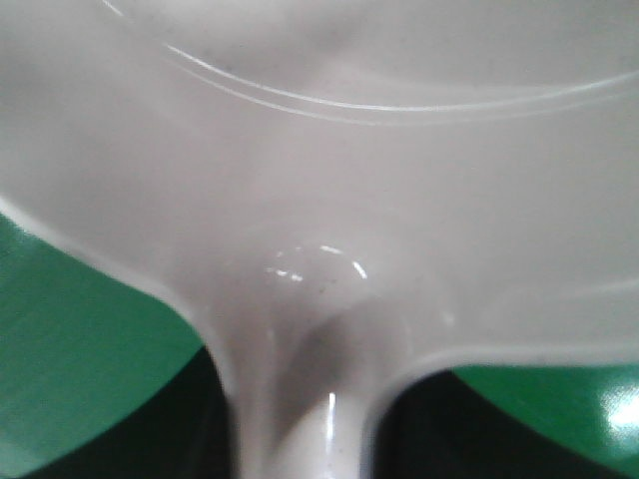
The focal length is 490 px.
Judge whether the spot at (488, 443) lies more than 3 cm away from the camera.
Yes.

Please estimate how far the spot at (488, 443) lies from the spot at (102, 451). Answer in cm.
5.0 cm.

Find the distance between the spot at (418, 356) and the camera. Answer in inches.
3.7 in.

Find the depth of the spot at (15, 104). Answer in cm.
9.9 cm.

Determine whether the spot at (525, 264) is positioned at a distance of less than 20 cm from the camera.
Yes.

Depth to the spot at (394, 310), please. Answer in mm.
100 mm.

